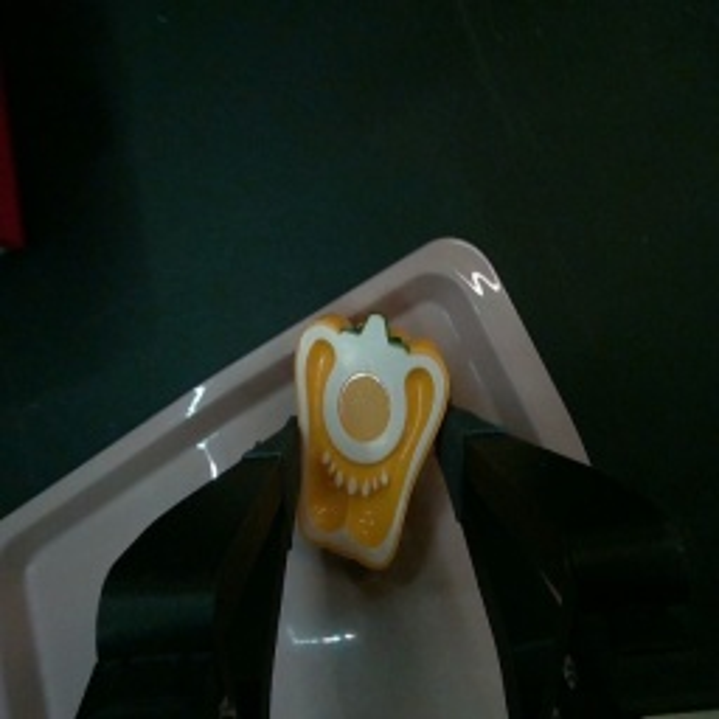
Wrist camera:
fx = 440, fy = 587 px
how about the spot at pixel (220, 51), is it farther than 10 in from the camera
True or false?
False

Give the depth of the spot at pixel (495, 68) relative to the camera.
6.3 in

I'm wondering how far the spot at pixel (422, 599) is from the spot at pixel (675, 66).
6.6 in

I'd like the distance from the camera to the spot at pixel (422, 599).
5.9 in

